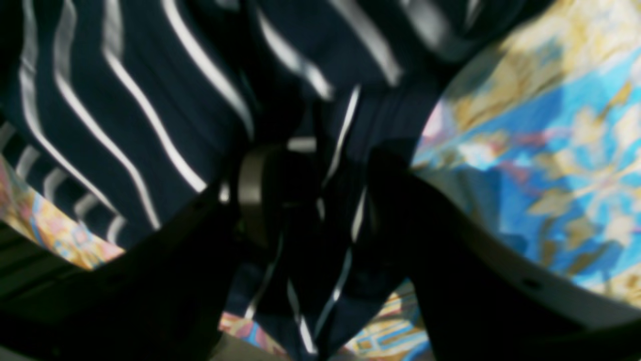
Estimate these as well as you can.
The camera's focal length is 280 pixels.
**Question:** What's the depth to the spot at (176, 36), in cm? Tell me briefly.
**Answer:** Roughly 11.2 cm from the viewpoint.

**Question:** What's the depth to the spot at (590, 124), in cm? Tell me briefly.
**Answer:** Roughly 11.0 cm from the viewpoint.

**Question:** What's the depth to the spot at (595, 32), in cm? Tell me briefly.
**Answer:** Roughly 10.4 cm from the viewpoint.

